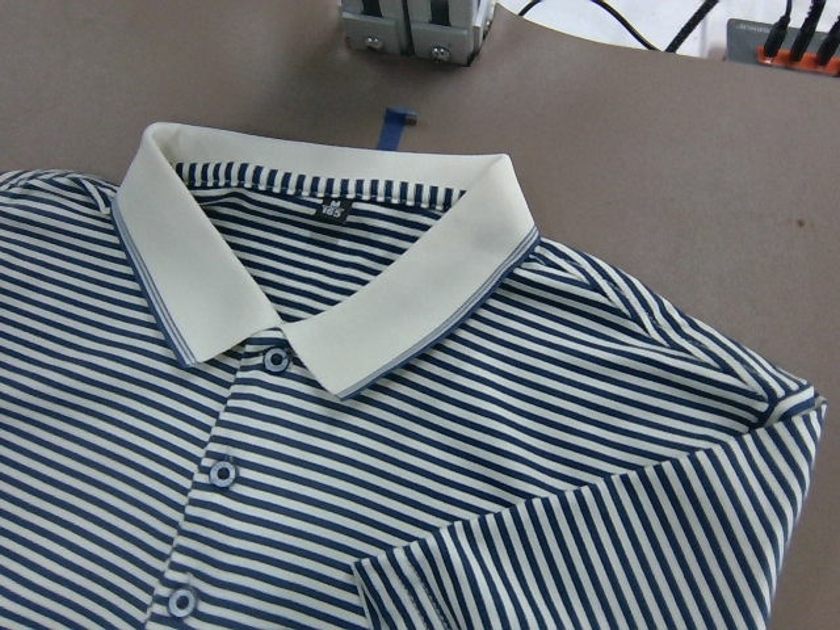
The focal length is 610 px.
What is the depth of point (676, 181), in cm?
27.2
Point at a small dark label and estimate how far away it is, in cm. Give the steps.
Location: (334, 210)
Edges: (316, 211), (349, 211)
Size in pixels = 349 − 316 = 33 px
Actual size ≈ 1.4 cm
Distance from the camera = focal length × actual size / size in pixels = 610 × 1.4 / 33 = 25.9 cm
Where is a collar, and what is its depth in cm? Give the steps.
Location: (208, 302)
Edges: (126, 248), (497, 283)
Size in pixels = √((497 − 126)² + (283 − 248)²) = 373 px
Actual size ≈ 16.7 cm
Distance from the camera = focal length × actual size / size in pixels = 610 × 16.7 / 373 = 27.3 cm
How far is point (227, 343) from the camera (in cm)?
25.6
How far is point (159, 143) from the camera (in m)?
0.276
